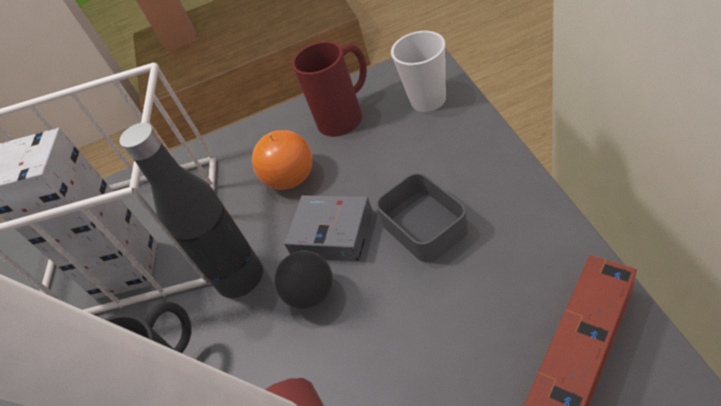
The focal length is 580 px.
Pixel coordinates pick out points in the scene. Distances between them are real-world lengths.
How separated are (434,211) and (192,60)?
1821 millimetres

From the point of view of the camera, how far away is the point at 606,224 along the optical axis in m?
1.06

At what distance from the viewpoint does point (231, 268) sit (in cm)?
62.5

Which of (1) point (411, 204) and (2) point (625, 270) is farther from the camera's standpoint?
(1) point (411, 204)

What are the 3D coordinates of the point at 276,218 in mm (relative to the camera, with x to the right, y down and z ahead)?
(-105, 20, 725)

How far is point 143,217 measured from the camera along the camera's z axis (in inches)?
30.96

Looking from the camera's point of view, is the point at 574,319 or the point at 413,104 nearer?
the point at 574,319

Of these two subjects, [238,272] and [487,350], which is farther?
[238,272]

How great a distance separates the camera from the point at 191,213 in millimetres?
557

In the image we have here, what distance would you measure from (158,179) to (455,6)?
2139mm

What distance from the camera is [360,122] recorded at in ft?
2.63

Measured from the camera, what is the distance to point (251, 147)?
2.708ft

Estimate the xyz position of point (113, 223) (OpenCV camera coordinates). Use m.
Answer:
(-0.279, 0.023, 0.657)

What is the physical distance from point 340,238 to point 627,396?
31.7cm

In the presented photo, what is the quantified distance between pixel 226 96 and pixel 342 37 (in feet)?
1.61

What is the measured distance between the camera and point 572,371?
482mm

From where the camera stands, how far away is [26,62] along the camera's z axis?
6.969 ft
